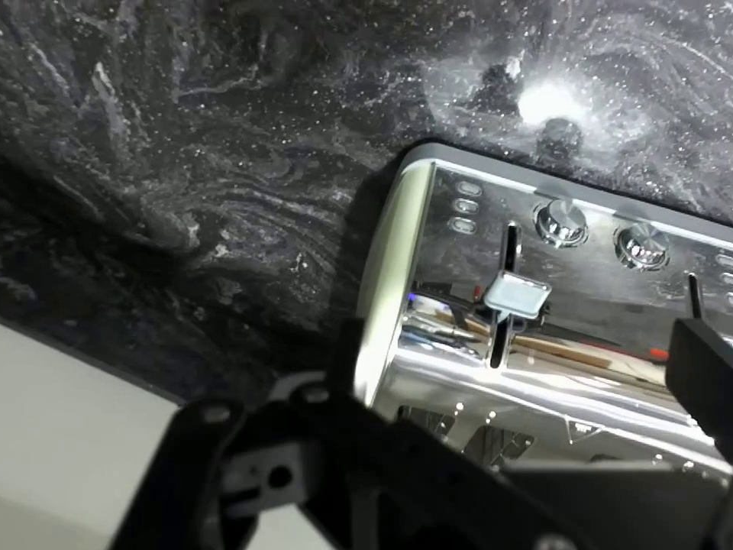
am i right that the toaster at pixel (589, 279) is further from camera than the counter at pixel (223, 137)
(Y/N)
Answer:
N.
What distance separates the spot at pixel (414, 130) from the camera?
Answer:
38.4 centimetres.
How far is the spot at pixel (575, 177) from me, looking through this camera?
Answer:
38.8 centimetres.
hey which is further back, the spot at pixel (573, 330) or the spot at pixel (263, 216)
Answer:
The spot at pixel (263, 216).
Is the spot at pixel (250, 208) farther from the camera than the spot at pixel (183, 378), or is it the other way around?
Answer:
The spot at pixel (183, 378).
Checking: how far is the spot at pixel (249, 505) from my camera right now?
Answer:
11.5 centimetres.
